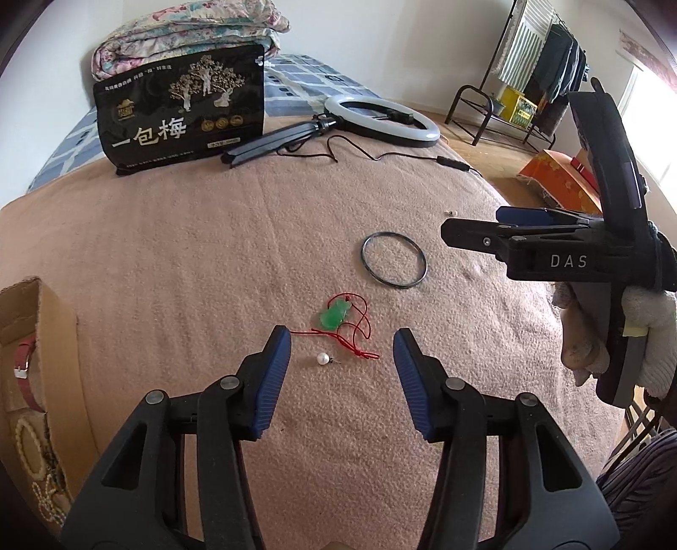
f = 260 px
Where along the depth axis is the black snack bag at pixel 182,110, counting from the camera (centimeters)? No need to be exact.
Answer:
24 centimeters
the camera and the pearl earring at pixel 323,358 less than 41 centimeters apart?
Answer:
yes
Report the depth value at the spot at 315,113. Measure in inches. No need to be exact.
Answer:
19 inches
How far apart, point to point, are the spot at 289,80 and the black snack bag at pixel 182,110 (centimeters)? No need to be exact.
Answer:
54 centimeters
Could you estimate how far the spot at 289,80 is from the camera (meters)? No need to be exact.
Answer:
0.64 meters
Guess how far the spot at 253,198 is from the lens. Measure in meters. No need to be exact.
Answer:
0.27 meters
